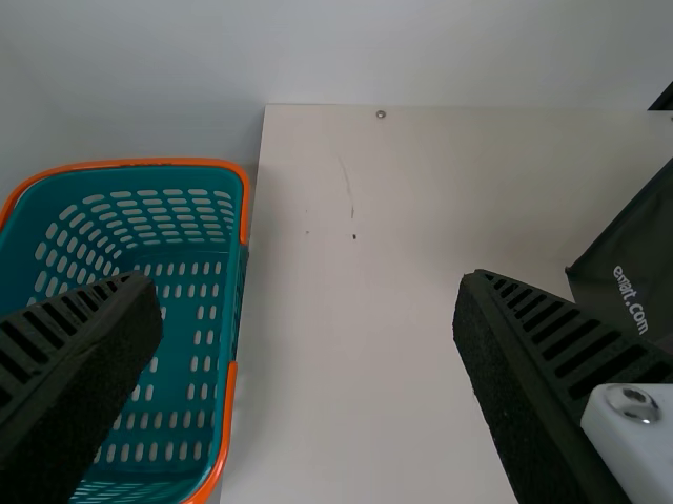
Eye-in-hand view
* **the teal basket at <201, 315> to the point at <126, 93> dist:** 33.6 centimetres.
* **the point at <274, 138> to the point at <599, 165> dist:** 44.6 centimetres.
* **the point at <89, 265> to the point at <375, 384> dist:** 40.9 centimetres.
* **the point at <277, 427> to the point at <230, 184> dist:** 27.9 centimetres.
* **camera-to-teal basket at <201, 315> distance:** 58.2 centimetres.
* **the point at <599, 165> camera distance:** 55.4 centimetres.
